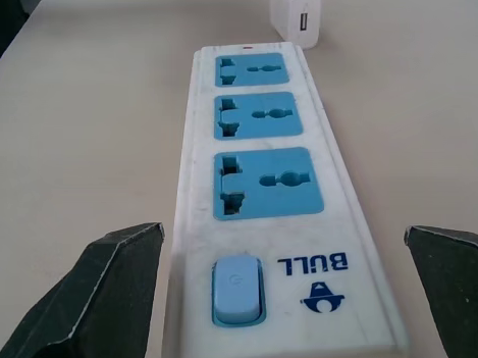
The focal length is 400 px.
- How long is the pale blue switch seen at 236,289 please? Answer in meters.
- 0.018 meters
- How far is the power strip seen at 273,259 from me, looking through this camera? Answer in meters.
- 0.107 meters
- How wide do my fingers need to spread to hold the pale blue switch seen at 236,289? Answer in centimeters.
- 1.2 centimeters
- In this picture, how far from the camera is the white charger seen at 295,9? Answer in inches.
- 10.5 inches
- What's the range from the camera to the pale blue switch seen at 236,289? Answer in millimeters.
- 98 millimeters
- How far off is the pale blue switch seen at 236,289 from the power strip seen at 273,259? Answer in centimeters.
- 1.5 centimeters
